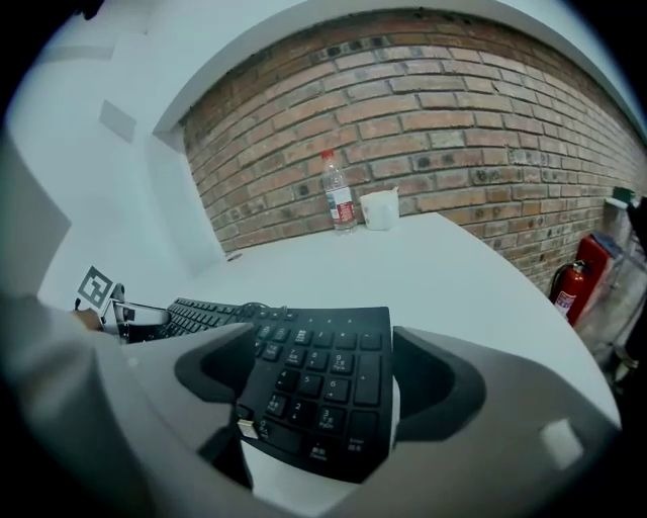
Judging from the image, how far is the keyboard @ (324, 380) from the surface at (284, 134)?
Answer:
around 55.9 cm
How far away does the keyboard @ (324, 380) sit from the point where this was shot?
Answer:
around 8.6 cm
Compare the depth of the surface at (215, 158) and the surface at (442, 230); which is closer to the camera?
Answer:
the surface at (442, 230)
